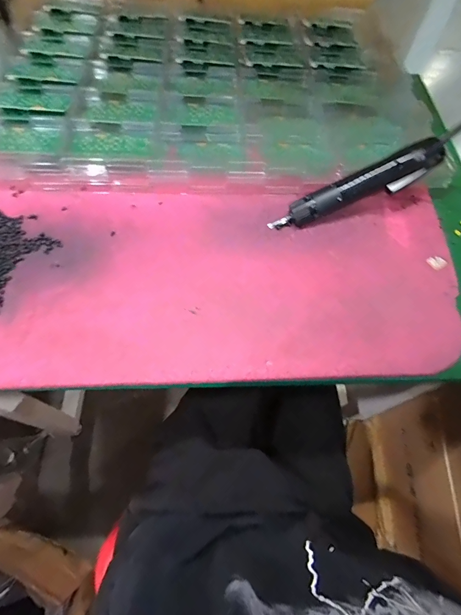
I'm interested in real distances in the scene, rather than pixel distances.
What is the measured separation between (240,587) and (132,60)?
0.671m

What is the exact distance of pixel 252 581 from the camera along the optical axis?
321 mm

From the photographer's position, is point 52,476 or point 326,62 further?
point 52,476

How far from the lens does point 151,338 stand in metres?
0.392

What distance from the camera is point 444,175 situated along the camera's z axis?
475 millimetres

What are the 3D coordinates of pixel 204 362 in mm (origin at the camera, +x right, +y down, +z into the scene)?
(-26, 54, 380)

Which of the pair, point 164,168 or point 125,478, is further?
point 125,478

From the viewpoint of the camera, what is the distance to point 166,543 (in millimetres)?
438

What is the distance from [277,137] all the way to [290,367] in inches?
13.09

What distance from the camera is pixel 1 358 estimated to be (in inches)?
14.72

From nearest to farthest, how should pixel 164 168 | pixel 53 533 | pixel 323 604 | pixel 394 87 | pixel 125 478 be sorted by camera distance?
pixel 323 604, pixel 164 168, pixel 394 87, pixel 53 533, pixel 125 478

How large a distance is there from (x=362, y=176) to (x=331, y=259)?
0.108m

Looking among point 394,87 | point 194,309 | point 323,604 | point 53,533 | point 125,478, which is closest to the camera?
point 323,604

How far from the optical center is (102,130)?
18.83 inches

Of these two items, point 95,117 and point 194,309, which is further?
point 95,117

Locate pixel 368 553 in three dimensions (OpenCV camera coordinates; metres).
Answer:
(0.151, 0.261, 0.413)

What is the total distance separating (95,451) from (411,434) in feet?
2.748

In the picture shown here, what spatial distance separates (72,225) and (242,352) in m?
0.258

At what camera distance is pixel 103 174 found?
44.8 cm

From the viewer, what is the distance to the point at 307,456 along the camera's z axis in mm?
563

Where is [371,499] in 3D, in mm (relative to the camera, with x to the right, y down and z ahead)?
(316, 422, 841)

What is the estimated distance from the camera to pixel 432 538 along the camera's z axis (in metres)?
0.619

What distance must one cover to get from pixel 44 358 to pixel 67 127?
30.9 centimetres
